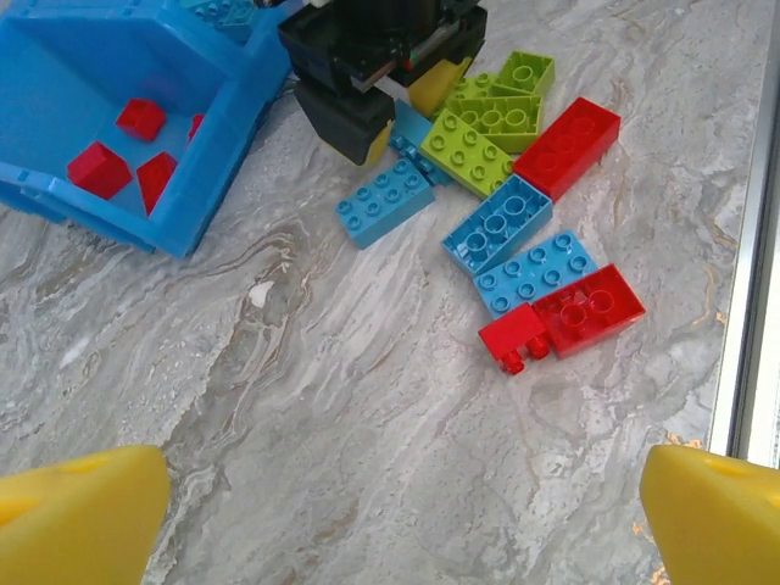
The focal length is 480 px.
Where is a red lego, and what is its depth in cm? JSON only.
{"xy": [569, 146], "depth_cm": 29.1}
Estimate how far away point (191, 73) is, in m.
0.380
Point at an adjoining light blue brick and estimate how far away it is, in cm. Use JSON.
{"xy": [518, 210], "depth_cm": 29.6}
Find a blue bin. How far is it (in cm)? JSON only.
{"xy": [77, 57], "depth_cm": 43.0}
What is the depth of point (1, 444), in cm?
38.5
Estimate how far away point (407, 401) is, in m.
0.289
